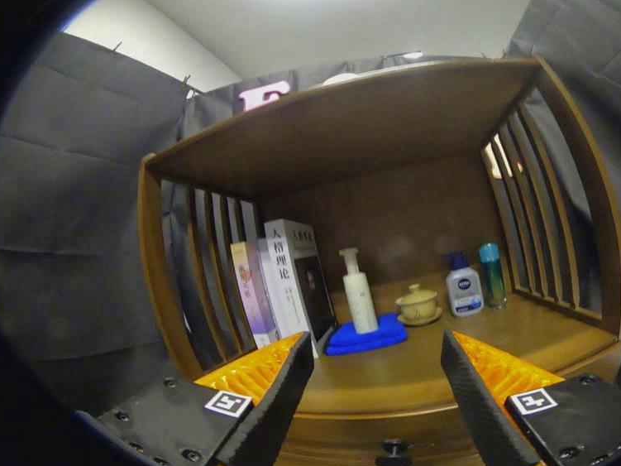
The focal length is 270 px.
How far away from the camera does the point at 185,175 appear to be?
425 mm

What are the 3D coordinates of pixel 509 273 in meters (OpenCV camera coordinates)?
(0.405, 0.102, 0.445)

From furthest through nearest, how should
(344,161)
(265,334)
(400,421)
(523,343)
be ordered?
(344,161)
(265,334)
(523,343)
(400,421)

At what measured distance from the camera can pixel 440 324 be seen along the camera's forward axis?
42.0 centimetres

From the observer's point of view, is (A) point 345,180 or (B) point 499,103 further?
(A) point 345,180

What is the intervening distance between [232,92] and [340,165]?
31.16 inches

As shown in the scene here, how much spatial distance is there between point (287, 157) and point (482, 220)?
42.8 cm

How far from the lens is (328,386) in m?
0.30

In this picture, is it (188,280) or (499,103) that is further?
(188,280)

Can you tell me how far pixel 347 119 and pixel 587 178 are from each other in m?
0.32

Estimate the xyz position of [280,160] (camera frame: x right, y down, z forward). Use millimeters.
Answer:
(-55, -140, 447)

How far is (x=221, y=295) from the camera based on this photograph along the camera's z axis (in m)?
0.45

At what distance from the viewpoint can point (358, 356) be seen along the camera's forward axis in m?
0.38

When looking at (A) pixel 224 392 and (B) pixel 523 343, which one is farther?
(B) pixel 523 343

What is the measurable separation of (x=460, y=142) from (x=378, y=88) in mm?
274

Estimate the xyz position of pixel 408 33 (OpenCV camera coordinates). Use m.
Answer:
(0.665, -1.947, 1.576)

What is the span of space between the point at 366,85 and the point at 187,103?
3.682ft

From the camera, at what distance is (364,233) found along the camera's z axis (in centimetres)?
58.3

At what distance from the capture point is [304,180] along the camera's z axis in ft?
1.86

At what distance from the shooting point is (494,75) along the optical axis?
0.22 metres

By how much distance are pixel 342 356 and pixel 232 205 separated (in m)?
0.41

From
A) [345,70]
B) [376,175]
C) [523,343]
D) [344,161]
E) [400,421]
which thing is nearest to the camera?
[400,421]

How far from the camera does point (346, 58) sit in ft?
6.44
